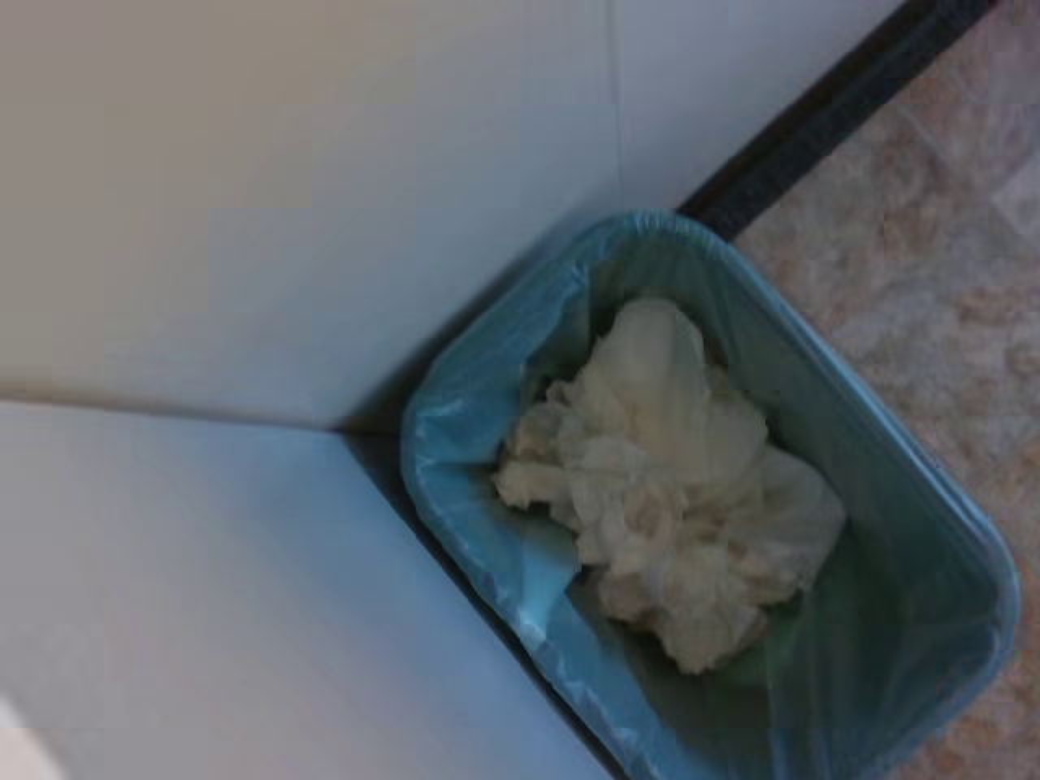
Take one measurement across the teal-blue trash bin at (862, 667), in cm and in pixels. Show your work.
Real span ≈ 28.2 cm
Opposite edges: (541, 670), (865, 386)
Span in pixels = √((865 - 541)² + (670 - 386)²) = 431 px
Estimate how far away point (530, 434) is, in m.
0.817
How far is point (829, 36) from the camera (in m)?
0.803
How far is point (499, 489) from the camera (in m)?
0.812
